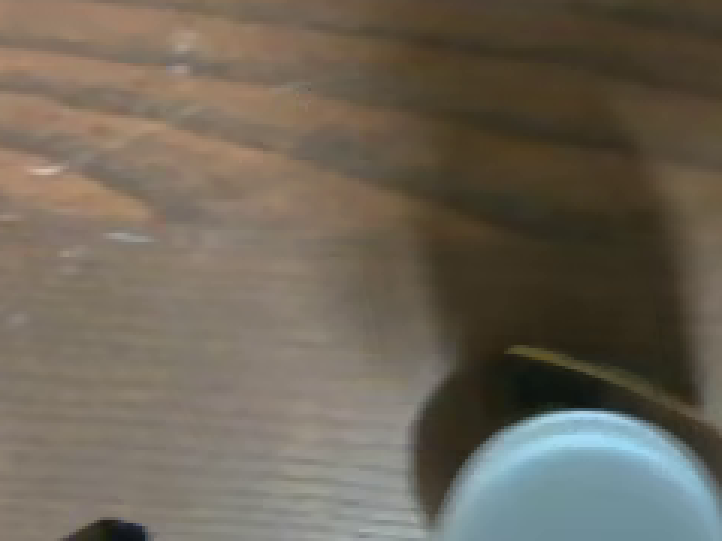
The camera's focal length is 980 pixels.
Camera distance of pixel (x=527, y=28)? [centimetres] Format: JSON
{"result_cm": 20.4}
Work out how far pixel (x=647, y=300) is from the camera's viewpoint. [centimetres] Format: JSON
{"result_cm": 19.6}
Which is more close to camera, pixel (x=490, y=469) or pixel (x=451, y=466)? Format: JSON
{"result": "pixel (x=490, y=469)"}
Out of pixel (x=454, y=536) and pixel (x=412, y=249), which is closer in? Format: JSON
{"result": "pixel (x=454, y=536)"}
Tell me the distance from the camera to pixel (x=445, y=113). [centimetres] Format: JSON
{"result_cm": 20.7}
How far is pixel (x=454, y=536) to pixel (x=412, y=249)? [centimetres] Format: JSON
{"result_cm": 11.7}
